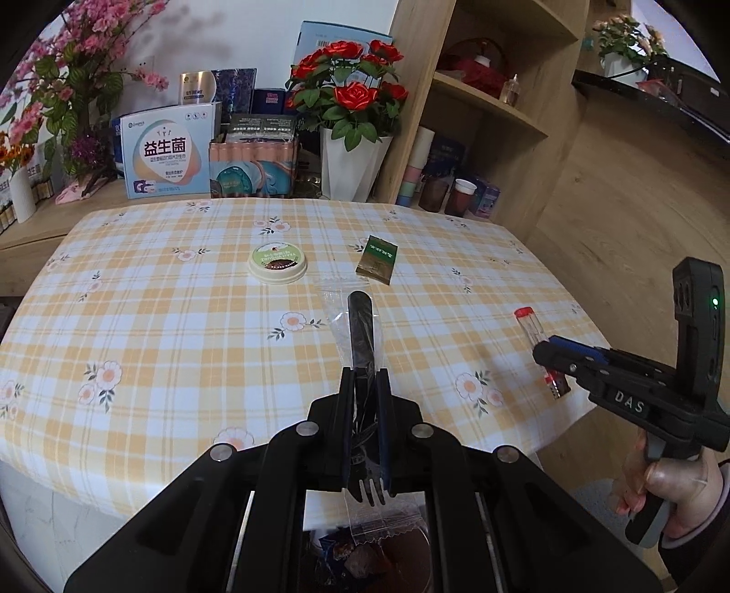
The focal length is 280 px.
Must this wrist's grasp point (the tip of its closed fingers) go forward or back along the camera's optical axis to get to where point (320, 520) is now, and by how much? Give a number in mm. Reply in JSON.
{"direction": "forward", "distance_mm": 59}

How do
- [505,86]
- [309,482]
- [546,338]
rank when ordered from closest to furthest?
[309,482] < [546,338] < [505,86]

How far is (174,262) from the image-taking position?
35.9 cm

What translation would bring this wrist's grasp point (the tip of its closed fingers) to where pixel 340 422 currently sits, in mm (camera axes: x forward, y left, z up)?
(-45, 7, -4)

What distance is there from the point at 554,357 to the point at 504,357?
8.23 inches

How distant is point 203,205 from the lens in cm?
49.8

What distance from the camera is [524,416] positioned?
0.296 meters

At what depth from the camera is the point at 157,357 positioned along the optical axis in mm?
246

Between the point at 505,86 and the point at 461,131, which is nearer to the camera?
the point at 505,86

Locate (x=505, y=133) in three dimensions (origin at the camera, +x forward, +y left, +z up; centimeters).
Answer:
(73.1, -48.1, 57.1)

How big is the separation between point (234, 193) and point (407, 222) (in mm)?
403

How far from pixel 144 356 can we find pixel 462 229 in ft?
2.314

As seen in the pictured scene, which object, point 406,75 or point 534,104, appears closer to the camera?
point 406,75

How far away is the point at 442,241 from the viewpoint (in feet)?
1.925

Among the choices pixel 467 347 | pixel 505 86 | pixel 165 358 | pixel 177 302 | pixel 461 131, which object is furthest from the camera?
pixel 461 131

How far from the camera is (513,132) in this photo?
69.9 cm

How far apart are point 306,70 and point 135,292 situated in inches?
20.33

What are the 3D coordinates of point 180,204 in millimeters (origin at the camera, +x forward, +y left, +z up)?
(484, 392, 212)

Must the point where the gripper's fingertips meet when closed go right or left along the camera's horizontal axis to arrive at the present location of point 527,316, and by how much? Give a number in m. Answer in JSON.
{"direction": "right", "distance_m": 0.140}

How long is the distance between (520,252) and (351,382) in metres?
0.739

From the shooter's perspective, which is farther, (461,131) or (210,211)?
(461,131)

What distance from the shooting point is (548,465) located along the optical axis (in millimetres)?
687

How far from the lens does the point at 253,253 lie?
0.383m

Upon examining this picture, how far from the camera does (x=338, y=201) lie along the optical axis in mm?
617

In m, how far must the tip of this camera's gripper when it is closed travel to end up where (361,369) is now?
0.005

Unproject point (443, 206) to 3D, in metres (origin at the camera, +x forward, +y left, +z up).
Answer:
(0.806, -0.248, 0.298)

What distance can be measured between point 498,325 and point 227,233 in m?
0.481
